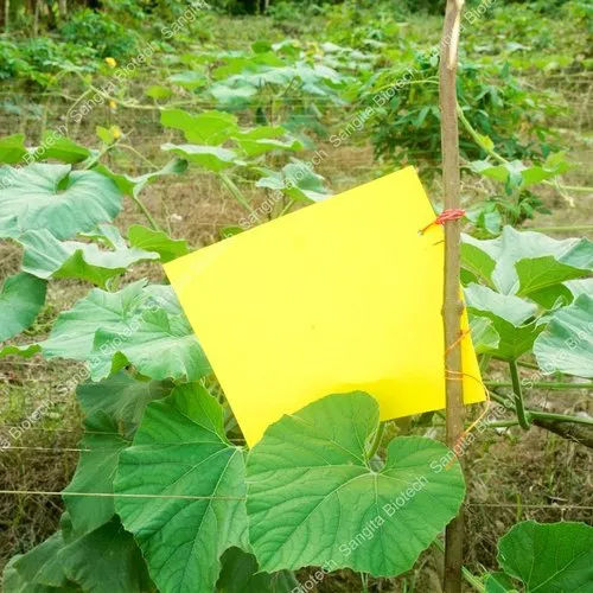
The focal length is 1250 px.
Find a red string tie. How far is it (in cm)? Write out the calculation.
Location: (445, 217)
Opposite edges: (420, 230), (464, 210)
Apparent size = √((464 − 420)² + (230 − 210)²) = 48 px
Physical size ≈ 4.1 cm
Distance from the camera = focal length × physical size / apparent size = 1250 × 4.1 / 48 = 106.8 cm
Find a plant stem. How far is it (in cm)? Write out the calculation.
Location: (518, 396)
Opposite edges: (511, 361), (524, 429)
Apparent size = √((524 − 511)² + (429 − 361)²) = 69 px
Physical size ≈ 7.4 cm
Distance from the camera = focal length × physical size / apparent size = 1250 × 7.4 / 69 = 134.1 cm
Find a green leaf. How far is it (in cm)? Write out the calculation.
Location: (346, 491)
Opposite edges: (249, 486), (463, 496)
Apparent size = √((463 − 249)² + (496 − 486)²) = 214 px
Physical size ≈ 18.1 cm
Distance from the camera = focal length × physical size / apparent size = 1250 × 18.1 / 214 = 105.7 cm
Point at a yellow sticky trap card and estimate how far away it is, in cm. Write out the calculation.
Location: (326, 307)
Opposite edges: (193, 329), (440, 288)
Apparent size = √((440 − 193)² + (329 − 288)²) = 250 px
Physical size ≈ 22.9 cm
Distance from the camera = focal length × physical size / apparent size = 1250 × 22.9 / 250 = 114.5 cm
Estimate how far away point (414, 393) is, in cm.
114.7
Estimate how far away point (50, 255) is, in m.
1.49
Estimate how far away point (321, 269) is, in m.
1.15
